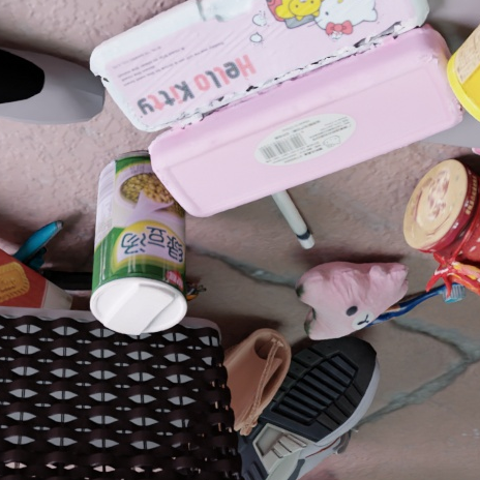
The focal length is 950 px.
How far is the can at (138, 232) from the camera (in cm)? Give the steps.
Edges: (141, 150), (140, 335)
Actual size ≈ 13.4 cm
Apparent size = √((141 - 140)² + (335 - 150)²) = 185 px
Depth = focal length × actual size / apparent size = 950 × 13.4 / 185 = 68.8 cm
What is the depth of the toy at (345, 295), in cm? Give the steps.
Edges: (296, 291), (407, 291)
Actual size ≈ 9.4 cm
Apparent size = 407 - 296 = 111 px
Depth = focal length × actual size / apparent size = 950 × 9.4 / 111 = 80.5 cm
